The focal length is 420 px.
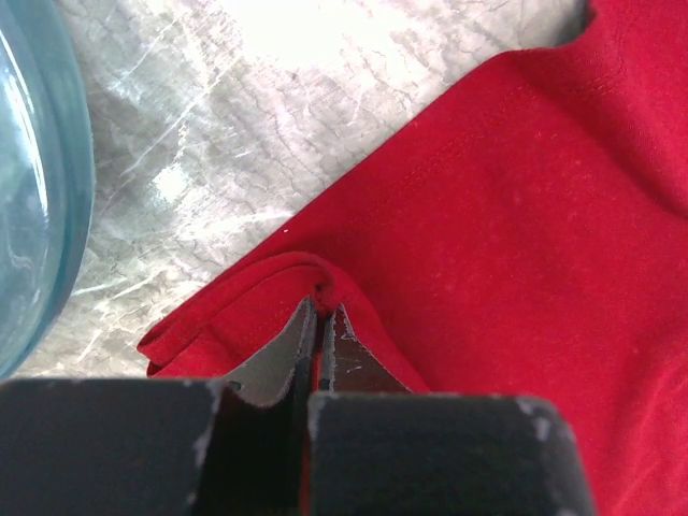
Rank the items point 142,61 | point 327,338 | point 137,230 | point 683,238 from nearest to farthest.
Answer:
1. point 327,338
2. point 142,61
3. point 137,230
4. point 683,238

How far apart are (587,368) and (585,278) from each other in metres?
0.05

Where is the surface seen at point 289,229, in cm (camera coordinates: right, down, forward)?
(-2.2, -1.3, 17.7)

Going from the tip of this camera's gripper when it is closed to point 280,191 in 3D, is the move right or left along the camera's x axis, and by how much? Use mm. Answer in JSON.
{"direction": "left", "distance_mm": 20}

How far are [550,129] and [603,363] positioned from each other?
13.2 centimetres

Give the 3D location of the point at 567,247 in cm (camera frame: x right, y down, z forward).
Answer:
(10.6, -0.6, 19.6)

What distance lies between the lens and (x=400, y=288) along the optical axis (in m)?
0.19

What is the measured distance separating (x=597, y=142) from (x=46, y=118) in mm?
192

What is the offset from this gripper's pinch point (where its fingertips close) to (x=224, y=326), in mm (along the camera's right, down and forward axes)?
(-47, 12, 39)

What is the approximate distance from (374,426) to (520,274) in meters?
0.19

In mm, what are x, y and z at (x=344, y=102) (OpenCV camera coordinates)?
(1, -61, 163)

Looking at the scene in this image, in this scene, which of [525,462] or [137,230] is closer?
[525,462]

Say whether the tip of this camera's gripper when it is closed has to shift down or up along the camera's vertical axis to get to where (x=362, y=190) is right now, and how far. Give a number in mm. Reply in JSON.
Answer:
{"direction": "up", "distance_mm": 47}

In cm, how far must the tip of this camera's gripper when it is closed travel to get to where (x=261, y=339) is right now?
5.5

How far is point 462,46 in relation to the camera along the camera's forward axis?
16.0cm

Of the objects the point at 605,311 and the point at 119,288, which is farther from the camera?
the point at 605,311

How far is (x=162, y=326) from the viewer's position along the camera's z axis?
0.19 metres

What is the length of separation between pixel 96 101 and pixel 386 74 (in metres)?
0.11

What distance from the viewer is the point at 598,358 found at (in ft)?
0.73

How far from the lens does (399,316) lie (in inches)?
7.86

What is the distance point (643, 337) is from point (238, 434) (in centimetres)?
24.4

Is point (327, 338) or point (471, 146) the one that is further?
point (471, 146)

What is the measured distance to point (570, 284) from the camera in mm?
204

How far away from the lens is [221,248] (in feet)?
0.59

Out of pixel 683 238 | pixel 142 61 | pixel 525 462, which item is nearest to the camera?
pixel 525 462

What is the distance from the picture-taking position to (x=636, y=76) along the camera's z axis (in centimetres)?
15.5

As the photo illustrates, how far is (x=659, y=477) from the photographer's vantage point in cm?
25.9
